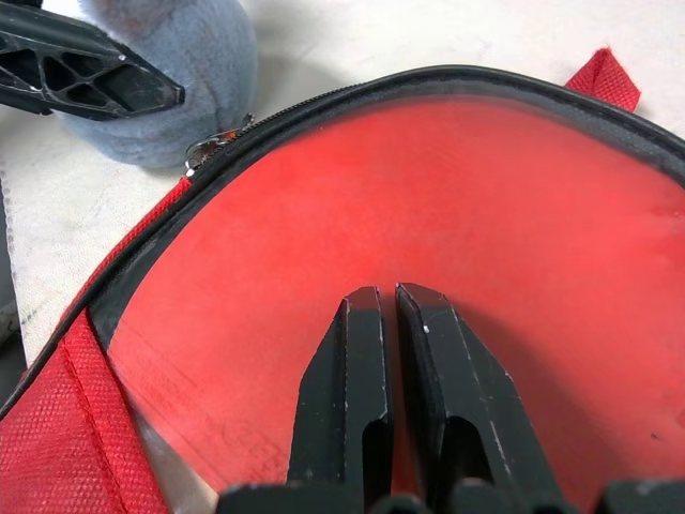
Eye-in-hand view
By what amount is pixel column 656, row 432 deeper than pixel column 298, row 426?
0.024 m
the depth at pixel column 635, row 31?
0.164 m
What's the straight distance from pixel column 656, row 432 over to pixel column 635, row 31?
0.157 m
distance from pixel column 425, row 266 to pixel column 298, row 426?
0.061 m
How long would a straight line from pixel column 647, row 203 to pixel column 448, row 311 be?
0.071 m
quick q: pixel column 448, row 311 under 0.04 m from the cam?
no
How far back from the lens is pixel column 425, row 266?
0.110 m
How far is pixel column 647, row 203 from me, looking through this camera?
0.109 m
